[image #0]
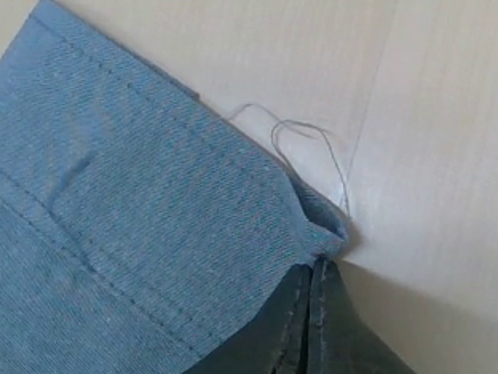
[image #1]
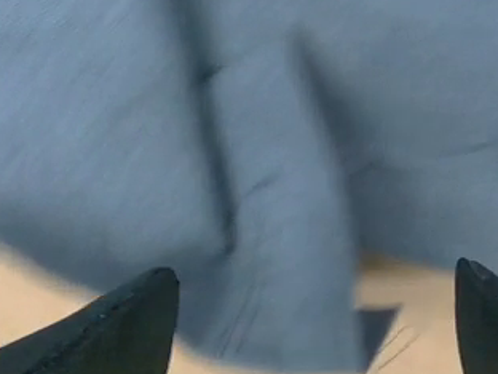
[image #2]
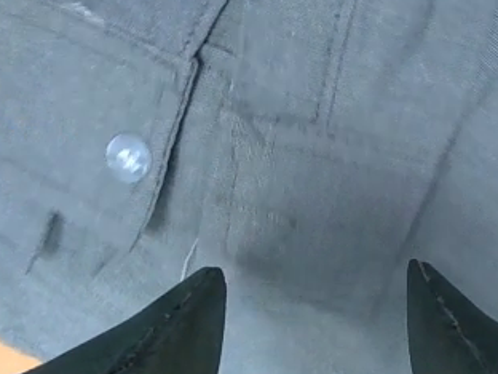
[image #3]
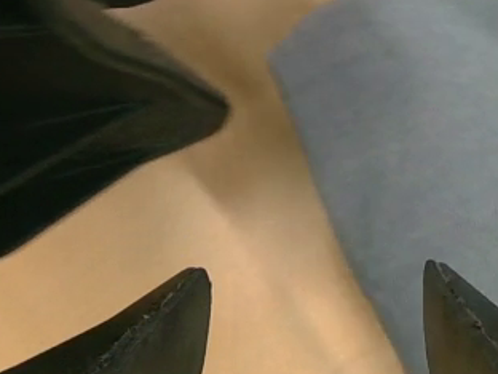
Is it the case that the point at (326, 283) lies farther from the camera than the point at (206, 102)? Yes.
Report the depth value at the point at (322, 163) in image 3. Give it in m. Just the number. 0.186
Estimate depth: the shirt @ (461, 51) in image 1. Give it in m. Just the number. 0.196
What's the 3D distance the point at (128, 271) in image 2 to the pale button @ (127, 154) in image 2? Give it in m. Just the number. 0.038
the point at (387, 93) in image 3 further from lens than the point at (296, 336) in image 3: No.
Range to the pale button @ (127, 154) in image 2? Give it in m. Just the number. 0.161
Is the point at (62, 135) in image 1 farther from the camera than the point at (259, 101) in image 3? Yes.
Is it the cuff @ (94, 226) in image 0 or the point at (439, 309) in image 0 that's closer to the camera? point at (439, 309) in image 0
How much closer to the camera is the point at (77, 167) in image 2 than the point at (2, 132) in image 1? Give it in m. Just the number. 0.082
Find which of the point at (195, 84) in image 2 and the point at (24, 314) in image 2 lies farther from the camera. point at (24, 314) in image 2
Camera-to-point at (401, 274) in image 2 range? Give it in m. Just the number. 0.149
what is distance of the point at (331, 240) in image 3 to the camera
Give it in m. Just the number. 0.207
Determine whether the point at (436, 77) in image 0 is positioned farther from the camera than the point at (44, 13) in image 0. No.
